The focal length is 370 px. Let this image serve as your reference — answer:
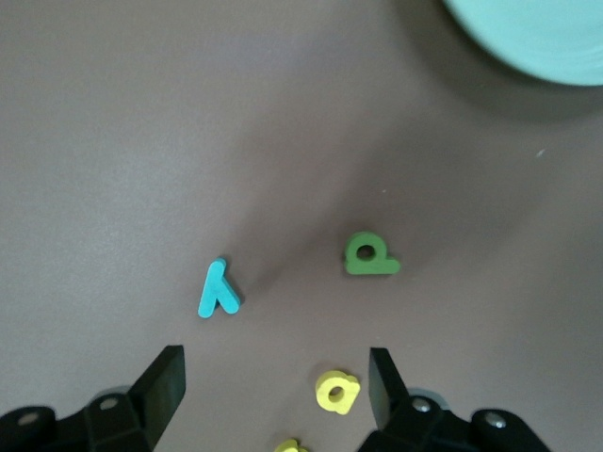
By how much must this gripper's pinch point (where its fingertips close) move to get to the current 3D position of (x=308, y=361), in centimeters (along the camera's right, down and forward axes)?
(1.4, 2.5, 6.7)

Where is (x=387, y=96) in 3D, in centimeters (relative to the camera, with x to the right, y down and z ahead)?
(4.7, -7.4, 20.4)

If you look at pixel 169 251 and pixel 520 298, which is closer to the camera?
pixel 169 251

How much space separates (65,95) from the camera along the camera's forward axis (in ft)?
0.62

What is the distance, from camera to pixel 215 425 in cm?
23.3

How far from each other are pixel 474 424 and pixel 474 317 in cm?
15.0

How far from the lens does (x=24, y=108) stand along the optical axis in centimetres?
18.9

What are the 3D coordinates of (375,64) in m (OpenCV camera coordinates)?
(0.040, -0.090, 0.200)

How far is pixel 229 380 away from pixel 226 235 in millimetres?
93

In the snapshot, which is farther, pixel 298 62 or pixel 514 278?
pixel 514 278

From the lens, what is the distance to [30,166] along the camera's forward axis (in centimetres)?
19.4

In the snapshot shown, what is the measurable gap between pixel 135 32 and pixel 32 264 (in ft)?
0.46

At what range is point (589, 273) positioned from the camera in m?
0.24

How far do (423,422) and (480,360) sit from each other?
168 mm

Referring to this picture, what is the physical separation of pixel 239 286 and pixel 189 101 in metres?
0.11

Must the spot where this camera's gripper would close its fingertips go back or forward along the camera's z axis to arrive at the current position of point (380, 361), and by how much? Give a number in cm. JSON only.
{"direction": "back", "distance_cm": 2.7}

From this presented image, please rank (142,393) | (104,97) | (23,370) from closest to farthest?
(142,393) < (104,97) < (23,370)

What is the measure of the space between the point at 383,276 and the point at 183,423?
6.21 inches

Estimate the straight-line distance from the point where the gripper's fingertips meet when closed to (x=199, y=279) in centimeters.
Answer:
7.7

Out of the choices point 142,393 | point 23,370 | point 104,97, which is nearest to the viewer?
point 142,393

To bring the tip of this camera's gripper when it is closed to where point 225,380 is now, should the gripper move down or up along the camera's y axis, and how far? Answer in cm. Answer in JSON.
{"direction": "down", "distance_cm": 3.7}

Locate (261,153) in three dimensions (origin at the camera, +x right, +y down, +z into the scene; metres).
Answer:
(-0.024, -0.041, 0.204)

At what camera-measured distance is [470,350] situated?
9.44 inches

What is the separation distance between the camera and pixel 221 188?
20.6cm

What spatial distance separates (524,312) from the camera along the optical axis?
238 millimetres

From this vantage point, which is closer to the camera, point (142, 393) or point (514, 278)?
point (142, 393)

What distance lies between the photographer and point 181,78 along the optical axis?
19.3 centimetres
